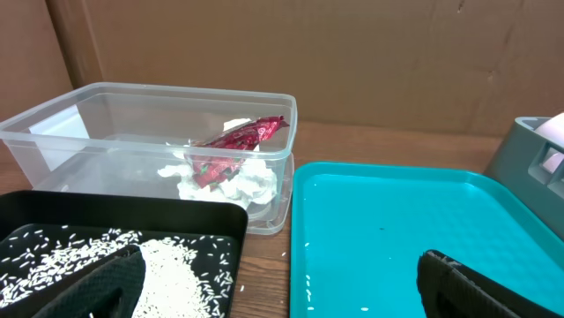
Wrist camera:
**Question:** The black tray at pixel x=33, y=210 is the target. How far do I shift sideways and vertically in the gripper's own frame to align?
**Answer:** left by 27.5 centimeters and down by 11.6 centimeters

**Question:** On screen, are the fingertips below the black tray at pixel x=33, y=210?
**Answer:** yes

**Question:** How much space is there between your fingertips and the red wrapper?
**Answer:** approximately 20.8 centimeters

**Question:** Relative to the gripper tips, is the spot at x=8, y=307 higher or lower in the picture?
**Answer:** lower

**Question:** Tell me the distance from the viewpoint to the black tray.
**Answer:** approximately 31.3 centimeters

